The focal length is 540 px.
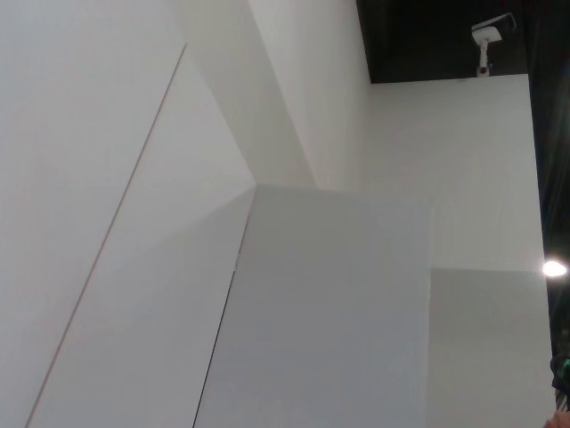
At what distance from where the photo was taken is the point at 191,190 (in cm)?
93.3

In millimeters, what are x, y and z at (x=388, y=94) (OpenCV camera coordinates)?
(534, -597, 2655)

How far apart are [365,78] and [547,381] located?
151.0cm

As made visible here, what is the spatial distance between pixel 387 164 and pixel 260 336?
1546 millimetres

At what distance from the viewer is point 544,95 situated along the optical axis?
10.976 ft

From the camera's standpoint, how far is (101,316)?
2.307ft

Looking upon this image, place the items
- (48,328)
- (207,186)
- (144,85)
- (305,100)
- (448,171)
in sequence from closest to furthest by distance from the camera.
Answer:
(48,328) → (144,85) → (207,186) → (305,100) → (448,171)

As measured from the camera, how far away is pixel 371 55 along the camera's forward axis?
263.5 cm

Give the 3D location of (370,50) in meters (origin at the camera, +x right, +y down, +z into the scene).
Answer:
(0.434, -0.794, 2.605)

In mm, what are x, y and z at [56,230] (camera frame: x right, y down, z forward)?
(-255, 16, 627)

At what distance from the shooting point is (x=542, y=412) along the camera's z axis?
65.60 inches

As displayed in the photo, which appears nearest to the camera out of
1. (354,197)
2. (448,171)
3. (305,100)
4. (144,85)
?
(144,85)

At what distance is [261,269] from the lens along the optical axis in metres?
1.10

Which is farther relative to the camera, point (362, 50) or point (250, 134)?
point (362, 50)

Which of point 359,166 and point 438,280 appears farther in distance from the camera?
point 359,166

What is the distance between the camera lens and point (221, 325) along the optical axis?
3.404 ft

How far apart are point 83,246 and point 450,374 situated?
147.1 cm

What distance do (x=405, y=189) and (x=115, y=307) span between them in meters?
1.75

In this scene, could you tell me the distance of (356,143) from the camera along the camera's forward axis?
2.39 meters

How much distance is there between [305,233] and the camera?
3.714 ft

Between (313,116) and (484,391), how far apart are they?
3.411ft

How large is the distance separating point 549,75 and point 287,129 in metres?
2.39

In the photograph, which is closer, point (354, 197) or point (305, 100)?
point (354, 197)
